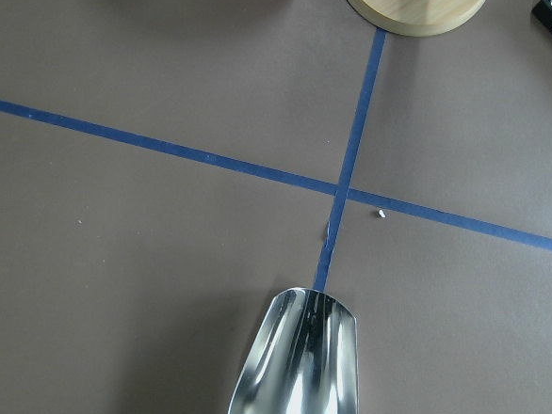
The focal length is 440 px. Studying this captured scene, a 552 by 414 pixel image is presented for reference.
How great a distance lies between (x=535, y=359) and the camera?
371 mm

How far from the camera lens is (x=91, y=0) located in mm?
403

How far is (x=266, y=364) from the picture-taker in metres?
0.34

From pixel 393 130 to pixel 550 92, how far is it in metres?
0.15

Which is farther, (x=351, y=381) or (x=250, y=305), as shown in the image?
(x=250, y=305)

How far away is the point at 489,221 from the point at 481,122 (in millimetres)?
90

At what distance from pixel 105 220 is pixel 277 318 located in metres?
0.17

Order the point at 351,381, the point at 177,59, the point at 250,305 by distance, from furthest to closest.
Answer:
the point at 177,59
the point at 250,305
the point at 351,381

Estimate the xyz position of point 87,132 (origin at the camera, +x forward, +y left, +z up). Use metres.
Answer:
(0.387, 0.169, 0.067)

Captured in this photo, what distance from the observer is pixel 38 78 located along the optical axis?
392 millimetres

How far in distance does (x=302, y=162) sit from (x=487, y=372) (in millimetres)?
237

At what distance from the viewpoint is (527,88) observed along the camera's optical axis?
401 millimetres

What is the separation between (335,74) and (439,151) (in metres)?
0.12

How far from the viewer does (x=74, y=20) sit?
0.40 m

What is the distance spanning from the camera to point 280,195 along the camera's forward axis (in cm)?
38.4

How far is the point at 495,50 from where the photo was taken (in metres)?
0.41

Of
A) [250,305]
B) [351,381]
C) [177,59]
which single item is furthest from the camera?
[177,59]

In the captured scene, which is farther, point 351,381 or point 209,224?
point 209,224

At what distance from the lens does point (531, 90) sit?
40.1cm

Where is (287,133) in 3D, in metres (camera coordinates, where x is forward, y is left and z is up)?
(0.391, -0.011, 0.066)

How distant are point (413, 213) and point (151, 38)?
286 mm

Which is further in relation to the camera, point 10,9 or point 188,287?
point 10,9

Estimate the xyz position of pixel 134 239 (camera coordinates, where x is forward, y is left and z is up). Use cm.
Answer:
(37.6, 12.3, -2.8)
